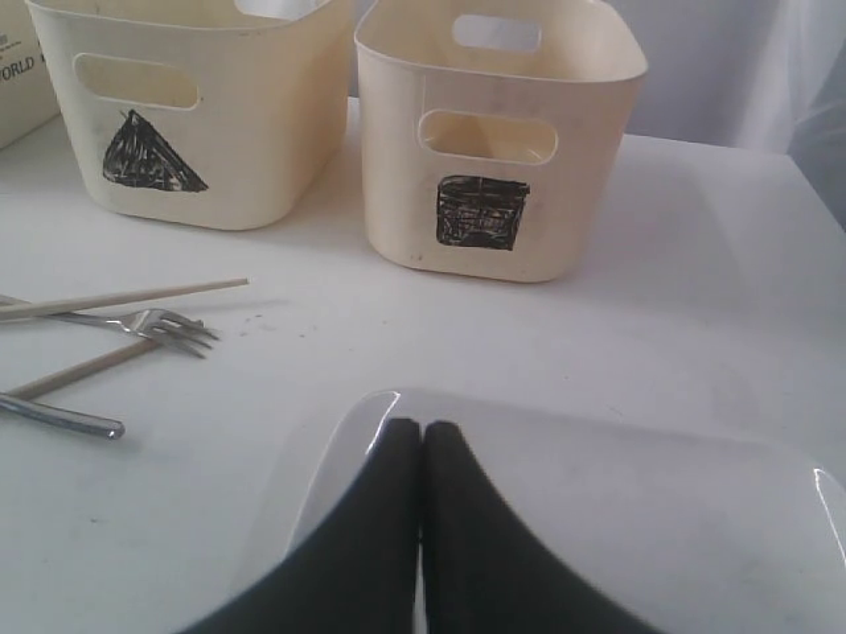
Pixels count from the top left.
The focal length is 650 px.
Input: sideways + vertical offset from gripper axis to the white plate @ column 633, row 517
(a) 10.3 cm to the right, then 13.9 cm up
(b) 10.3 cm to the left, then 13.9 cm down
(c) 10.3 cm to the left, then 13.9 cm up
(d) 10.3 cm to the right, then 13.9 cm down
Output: (d) 10.3 cm to the right, then 13.9 cm down
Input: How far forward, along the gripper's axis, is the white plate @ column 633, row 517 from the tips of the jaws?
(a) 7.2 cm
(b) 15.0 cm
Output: (b) 15.0 cm
